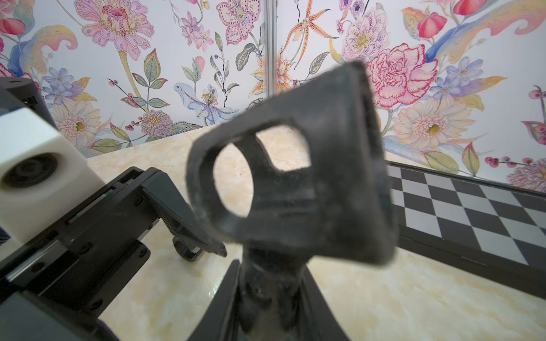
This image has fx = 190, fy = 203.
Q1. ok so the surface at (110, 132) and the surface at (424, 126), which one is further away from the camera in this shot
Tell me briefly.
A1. The surface at (110, 132) is further away.

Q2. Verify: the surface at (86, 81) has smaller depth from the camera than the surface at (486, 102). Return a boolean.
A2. false

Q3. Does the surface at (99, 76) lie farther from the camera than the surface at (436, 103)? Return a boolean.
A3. true

